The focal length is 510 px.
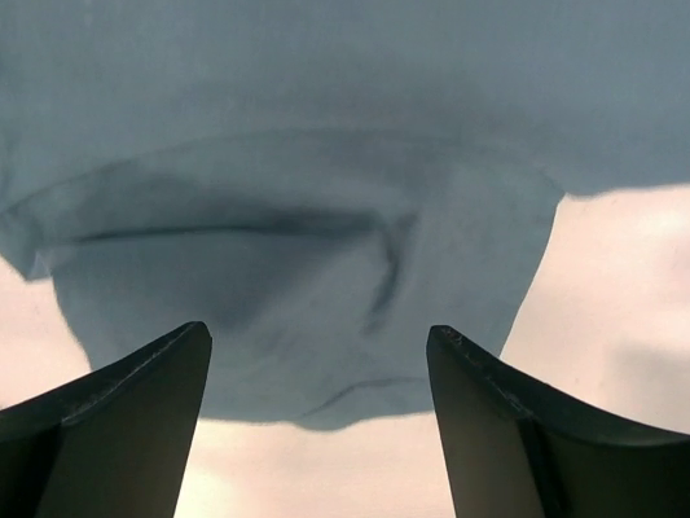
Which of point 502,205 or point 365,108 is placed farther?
point 502,205

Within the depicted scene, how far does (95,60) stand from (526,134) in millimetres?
155

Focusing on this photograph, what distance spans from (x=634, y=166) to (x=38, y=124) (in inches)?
9.02

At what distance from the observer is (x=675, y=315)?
0.859 ft

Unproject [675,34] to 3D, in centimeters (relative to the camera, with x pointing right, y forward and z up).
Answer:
(12.1, 18.8, 8.2)

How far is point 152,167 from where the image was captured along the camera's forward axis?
18.2cm

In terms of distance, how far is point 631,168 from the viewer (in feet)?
0.700

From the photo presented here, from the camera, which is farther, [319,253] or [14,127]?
[319,253]

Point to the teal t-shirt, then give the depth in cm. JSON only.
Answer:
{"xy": [316, 114], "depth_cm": 18.2}

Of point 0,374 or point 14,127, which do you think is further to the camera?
point 0,374

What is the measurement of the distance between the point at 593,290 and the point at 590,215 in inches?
1.66

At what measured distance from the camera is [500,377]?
0.328 feet

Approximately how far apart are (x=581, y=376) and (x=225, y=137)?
0.725 feet

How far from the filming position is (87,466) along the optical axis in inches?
3.05

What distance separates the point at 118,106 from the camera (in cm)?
17.1

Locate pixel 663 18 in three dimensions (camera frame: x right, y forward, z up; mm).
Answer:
(115, 185, 86)

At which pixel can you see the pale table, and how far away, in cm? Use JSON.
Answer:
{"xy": [653, 295], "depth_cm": 25.3}

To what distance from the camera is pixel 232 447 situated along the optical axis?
257 millimetres

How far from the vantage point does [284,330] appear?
0.225 metres
